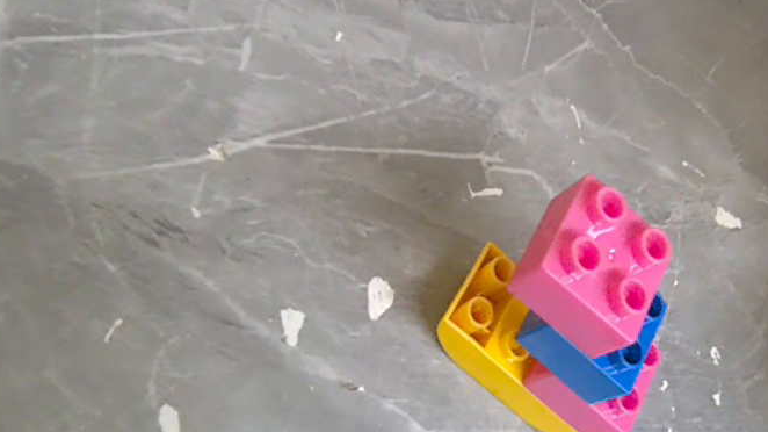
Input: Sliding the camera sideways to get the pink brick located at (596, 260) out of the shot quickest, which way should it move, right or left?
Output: Left.
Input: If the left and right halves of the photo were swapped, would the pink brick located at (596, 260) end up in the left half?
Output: Yes.
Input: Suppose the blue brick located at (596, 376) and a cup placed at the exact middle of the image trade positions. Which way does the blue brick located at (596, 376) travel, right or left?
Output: Left.
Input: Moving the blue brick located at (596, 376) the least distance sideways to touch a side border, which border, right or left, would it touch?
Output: Right.
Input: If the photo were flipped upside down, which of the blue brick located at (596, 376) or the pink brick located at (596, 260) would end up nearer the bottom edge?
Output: The pink brick.
